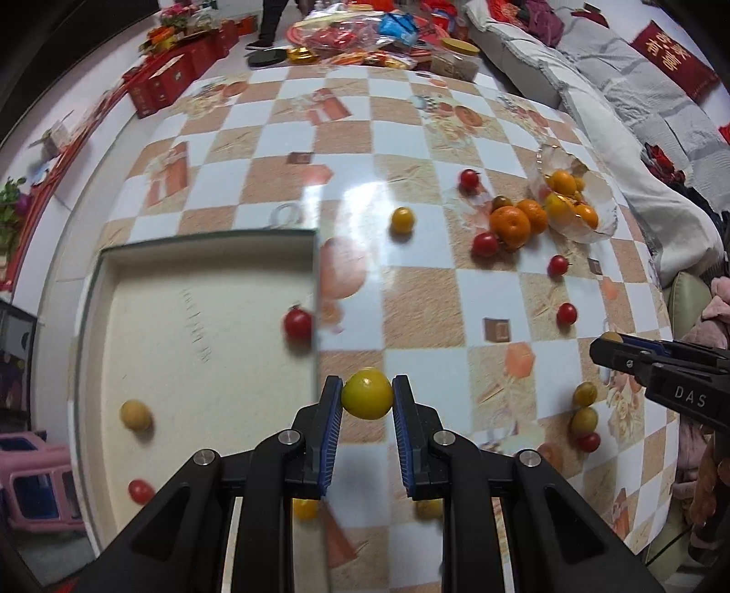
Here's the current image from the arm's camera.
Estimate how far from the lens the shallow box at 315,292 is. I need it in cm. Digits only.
19.0

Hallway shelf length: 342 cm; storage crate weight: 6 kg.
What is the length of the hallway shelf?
The hallway shelf is 342 cm long.

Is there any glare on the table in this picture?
Yes, a bright patch of light reflects off the middle of the table.

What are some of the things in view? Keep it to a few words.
Gripper, small fruits, tray, bowl, table, sofa

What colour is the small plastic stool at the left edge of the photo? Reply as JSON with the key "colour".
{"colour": "pink"}

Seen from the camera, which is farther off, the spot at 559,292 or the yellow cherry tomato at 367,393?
spot at 559,292

